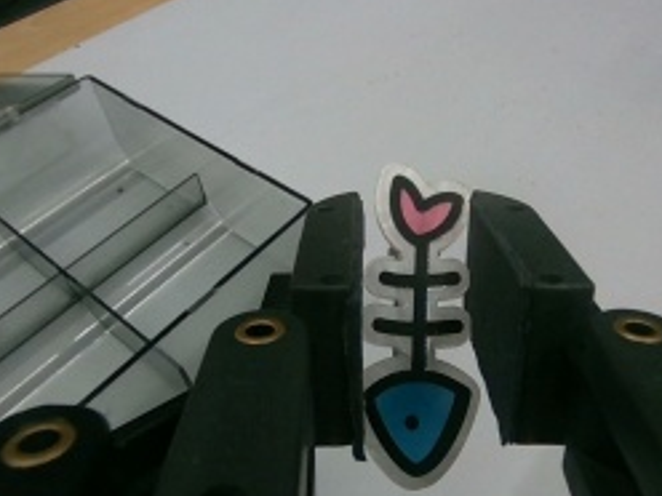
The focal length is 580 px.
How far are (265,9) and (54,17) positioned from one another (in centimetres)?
15.2

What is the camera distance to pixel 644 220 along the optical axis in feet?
0.743

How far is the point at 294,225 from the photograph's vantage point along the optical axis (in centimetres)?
18.3

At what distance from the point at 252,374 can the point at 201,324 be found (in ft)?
0.349

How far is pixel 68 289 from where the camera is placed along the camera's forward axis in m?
0.210

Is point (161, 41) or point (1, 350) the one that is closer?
point (1, 350)

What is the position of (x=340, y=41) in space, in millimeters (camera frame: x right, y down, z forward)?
(6, -117, 333)

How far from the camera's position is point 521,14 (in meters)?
0.338

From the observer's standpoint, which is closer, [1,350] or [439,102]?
[1,350]

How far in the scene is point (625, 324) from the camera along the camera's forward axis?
0.243 ft

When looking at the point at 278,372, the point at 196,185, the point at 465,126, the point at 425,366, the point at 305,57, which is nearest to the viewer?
the point at 278,372

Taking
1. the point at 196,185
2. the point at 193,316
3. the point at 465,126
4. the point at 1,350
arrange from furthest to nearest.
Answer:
the point at 465,126 > the point at 196,185 > the point at 1,350 > the point at 193,316

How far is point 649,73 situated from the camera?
291 millimetres

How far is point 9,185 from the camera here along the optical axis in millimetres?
242

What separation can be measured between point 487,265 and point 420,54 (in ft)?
0.832

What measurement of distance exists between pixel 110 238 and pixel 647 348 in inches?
7.25

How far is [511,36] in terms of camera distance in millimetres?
324

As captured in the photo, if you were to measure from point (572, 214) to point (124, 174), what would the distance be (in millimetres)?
195

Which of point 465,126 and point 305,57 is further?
point 305,57

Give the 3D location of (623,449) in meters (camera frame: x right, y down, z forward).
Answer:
(0.033, 0.022, 0.061)

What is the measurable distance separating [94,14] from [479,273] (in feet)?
1.294

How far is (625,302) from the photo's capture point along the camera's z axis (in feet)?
0.660

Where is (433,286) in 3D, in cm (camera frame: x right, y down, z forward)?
(1.7, 0.7, 9.6)
